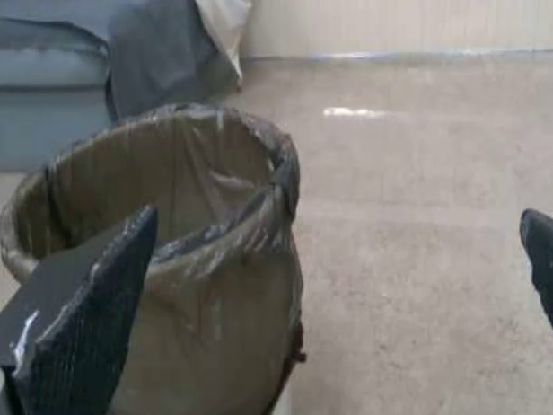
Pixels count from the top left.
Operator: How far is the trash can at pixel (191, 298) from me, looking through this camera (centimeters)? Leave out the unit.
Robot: 30.0
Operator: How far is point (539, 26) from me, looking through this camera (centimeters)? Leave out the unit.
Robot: 138.0
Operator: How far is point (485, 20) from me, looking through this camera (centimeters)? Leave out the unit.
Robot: 141.2
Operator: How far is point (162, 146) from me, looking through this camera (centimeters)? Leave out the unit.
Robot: 49.7
